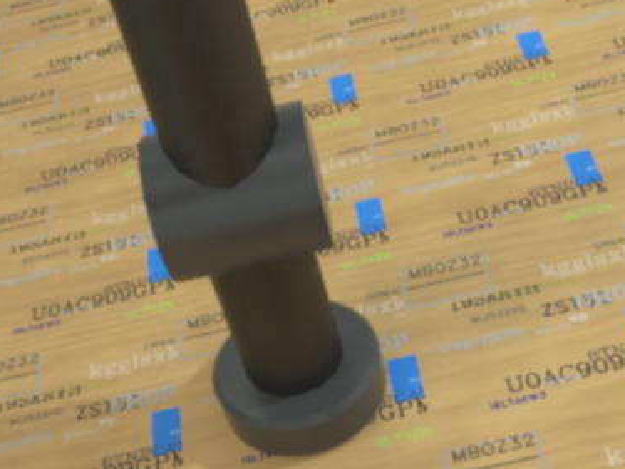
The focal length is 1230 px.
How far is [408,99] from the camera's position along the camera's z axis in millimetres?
989

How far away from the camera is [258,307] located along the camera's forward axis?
69.2cm

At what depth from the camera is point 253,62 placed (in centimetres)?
61.1

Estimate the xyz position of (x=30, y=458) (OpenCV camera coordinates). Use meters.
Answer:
(-0.184, 0.146, 0.800)

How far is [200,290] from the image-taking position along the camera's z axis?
0.880 metres

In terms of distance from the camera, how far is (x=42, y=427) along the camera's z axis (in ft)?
2.679

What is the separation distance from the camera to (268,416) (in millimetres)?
739

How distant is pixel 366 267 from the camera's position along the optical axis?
0.863 m

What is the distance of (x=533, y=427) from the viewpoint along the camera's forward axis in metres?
0.736

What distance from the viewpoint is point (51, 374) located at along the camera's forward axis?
2.790 ft
